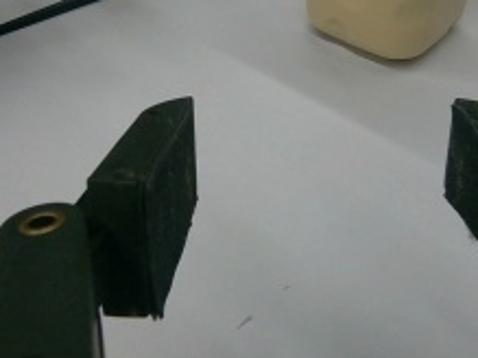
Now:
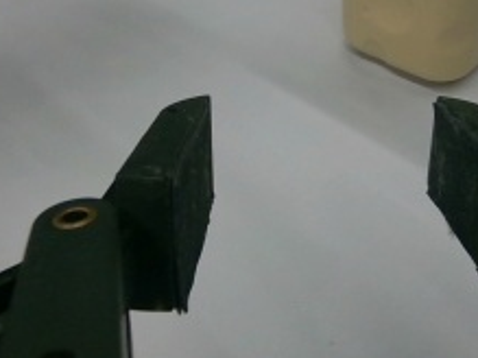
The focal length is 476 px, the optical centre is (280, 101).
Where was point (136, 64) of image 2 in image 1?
[102, 40]
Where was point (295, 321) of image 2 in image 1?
[252, 267]
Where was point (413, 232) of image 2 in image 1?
[368, 189]
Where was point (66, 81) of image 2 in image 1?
[29, 54]
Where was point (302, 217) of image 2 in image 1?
[261, 175]
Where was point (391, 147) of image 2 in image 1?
[350, 115]
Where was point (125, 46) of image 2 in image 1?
[91, 25]
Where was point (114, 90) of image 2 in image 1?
[78, 63]
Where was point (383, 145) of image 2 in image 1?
[341, 113]
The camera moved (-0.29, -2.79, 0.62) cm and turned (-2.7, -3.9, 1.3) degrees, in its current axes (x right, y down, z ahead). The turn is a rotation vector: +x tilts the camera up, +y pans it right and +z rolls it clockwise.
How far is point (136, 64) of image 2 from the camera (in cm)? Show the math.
In image 1: (102, 40)
Lens distortion: small
Corrected for the turn = (102, 40) rotated by (2.7, 3.9, -1.3) degrees = (135, 22)
Shift in y = 22 - 64 = -42 px
Pixels from centre = 22 - 101 = -79 px
Depth = (focal length * move down - pixels from centre * move ahead) / shift = (476 * (-2.79) - (-79) * 0.62) / (-42) = (-1328.04 - (-48.98)) / (-42) = -1279.06 / (-42) = 30.5 cm
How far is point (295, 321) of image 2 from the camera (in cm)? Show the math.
In image 1: (252, 267)
Lens distortion: small
Corrected for the turn = (252, 267) rotated by (2.7, 3.9, -1.3) degrees = (288, 242)
Shift in y = 242 - 321 = -79 px
Pixels from centre = 242 - 101 = 141 px
Depth = (focal length * move down - pixels from centre * move ahead) / shift = (476 * (-2.79) - 141 * 0.62) / (-79) = (-1328.04 - 87.42) / (-79) = -1415.46 / (-79) = 17.9 cm
